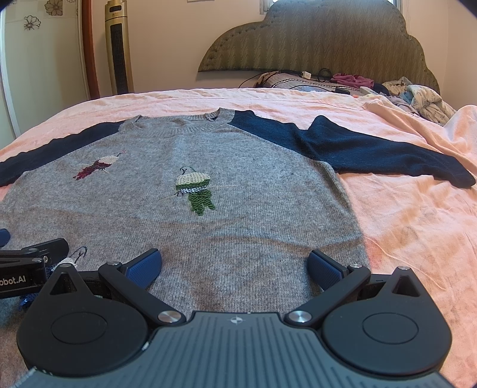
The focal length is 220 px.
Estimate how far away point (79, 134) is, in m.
0.319
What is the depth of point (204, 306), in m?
0.115
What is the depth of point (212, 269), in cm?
13.6
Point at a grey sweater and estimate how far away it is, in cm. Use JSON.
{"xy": [234, 209], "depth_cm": 18.1}
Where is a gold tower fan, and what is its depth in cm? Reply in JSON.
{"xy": [121, 38], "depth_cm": 83.9}
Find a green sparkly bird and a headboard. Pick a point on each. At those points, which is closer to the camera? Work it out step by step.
Green sparkly bird: at (193, 184), depth ≈ 21.0 cm
Headboard: at (363, 38), depth ≈ 101.4 cm
Comparison: 21.0 < 101.4
Answer: green sparkly bird
